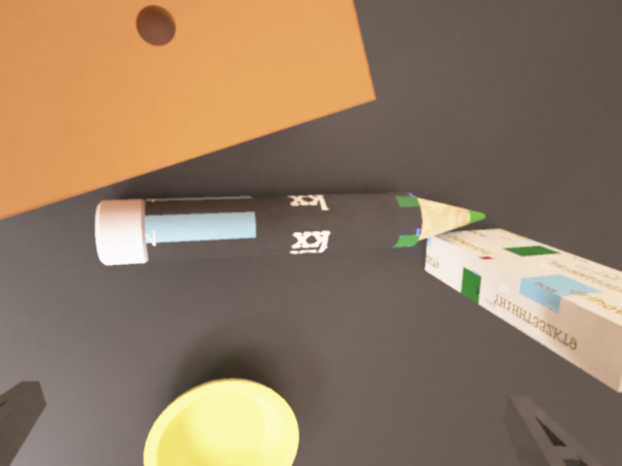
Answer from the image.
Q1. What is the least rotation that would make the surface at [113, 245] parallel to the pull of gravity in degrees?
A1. 81

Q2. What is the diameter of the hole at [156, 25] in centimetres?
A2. 0.7

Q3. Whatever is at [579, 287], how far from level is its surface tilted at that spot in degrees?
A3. 90

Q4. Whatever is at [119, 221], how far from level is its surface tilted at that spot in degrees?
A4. 31

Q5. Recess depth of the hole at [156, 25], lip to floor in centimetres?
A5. 0.7

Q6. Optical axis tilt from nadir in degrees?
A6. 21

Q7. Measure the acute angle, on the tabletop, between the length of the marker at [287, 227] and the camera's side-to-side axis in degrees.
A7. 1

